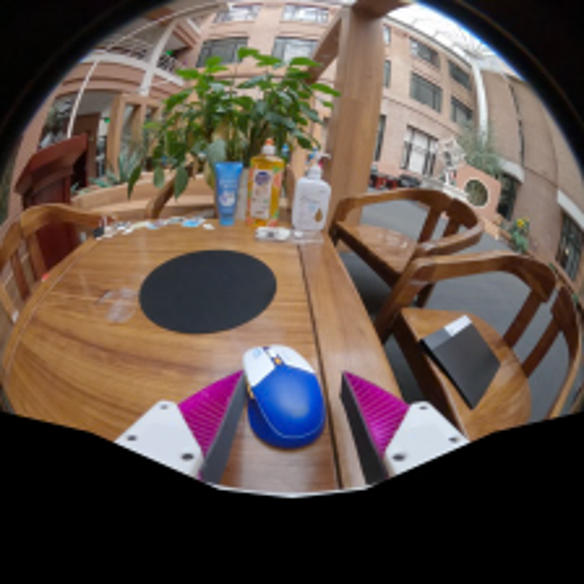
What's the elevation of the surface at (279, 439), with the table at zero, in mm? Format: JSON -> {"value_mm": 19}
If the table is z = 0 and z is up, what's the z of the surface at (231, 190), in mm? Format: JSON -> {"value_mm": 86}
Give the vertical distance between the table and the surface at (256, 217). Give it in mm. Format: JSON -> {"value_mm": 23}
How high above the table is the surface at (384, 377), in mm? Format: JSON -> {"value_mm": 0}
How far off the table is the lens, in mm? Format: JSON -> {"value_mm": 197}
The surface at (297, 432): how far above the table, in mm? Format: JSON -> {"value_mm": 26}
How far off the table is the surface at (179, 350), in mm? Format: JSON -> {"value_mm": 0}
